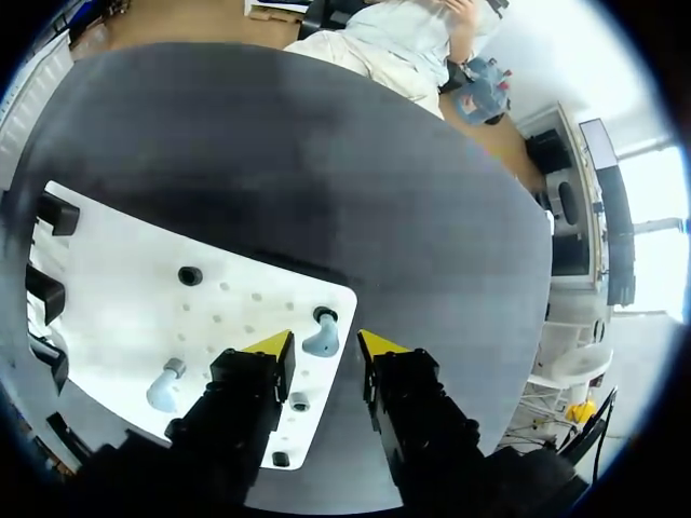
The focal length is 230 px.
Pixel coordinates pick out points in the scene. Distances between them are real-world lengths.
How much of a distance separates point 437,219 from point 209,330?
0.18m

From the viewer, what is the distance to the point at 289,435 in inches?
4.76

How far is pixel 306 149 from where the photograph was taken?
147 millimetres

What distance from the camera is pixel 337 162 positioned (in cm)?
15.3

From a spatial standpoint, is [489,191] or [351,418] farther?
[489,191]

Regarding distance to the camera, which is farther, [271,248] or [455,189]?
[455,189]

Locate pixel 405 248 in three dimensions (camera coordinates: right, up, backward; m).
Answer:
(0.053, 0.002, -0.163)

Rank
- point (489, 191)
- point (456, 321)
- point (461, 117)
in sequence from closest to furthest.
point (456, 321) < point (489, 191) < point (461, 117)

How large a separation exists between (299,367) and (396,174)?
155 mm

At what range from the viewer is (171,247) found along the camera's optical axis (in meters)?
0.11

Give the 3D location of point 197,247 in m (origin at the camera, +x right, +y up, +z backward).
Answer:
(-0.079, 0.002, -0.117)

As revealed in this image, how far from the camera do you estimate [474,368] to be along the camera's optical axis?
0.600 ft

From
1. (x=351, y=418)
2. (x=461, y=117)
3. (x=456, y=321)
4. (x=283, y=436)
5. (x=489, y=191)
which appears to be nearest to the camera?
(x=283, y=436)

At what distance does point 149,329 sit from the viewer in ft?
0.33

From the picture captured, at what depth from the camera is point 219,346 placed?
11.5cm

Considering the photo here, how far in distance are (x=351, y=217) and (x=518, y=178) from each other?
2.12 metres

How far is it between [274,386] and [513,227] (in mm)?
297

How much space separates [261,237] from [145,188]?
0.309 ft

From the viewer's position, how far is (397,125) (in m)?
0.17

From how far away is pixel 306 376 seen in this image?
129 millimetres

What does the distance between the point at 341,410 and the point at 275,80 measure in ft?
0.87

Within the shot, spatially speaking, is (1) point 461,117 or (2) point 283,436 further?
(1) point 461,117

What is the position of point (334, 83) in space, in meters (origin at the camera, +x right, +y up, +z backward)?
(0.001, 0.147, -0.160)
